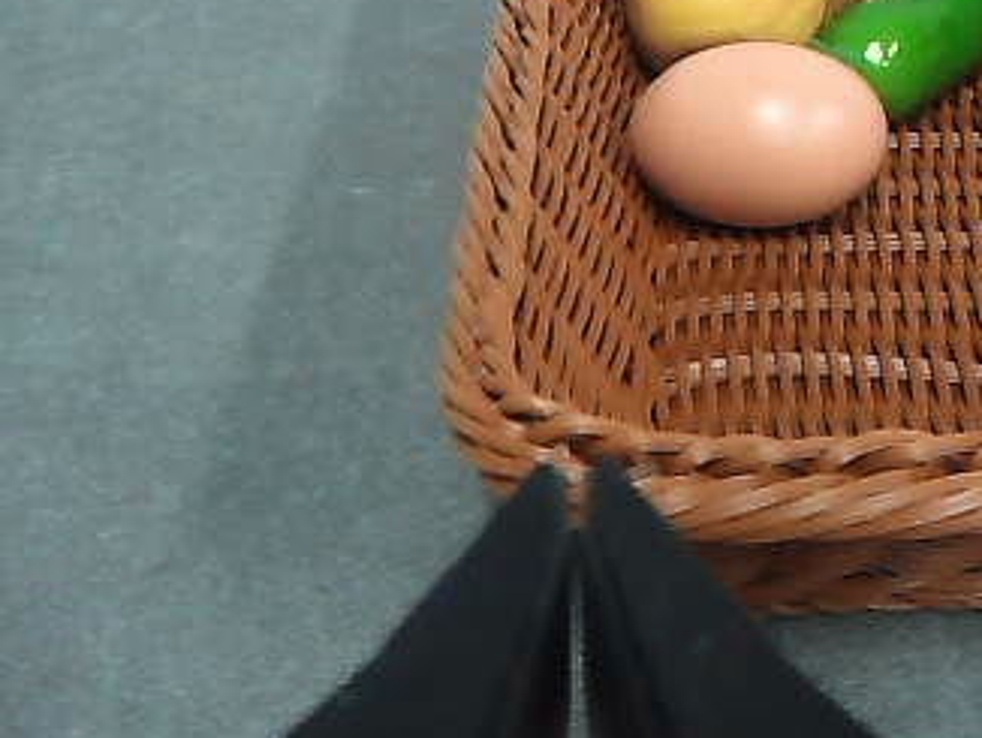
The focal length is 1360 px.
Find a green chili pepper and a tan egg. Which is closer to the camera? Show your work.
Green chili pepper: at (926, 34), depth: about 34.9 cm
Tan egg: at (757, 134), depth: about 30.6 cm
Depths: 30.6 < 34.9
Closer to the camera: tan egg
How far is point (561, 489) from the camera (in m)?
0.12
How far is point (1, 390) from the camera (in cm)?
31.3
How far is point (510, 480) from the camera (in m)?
0.20
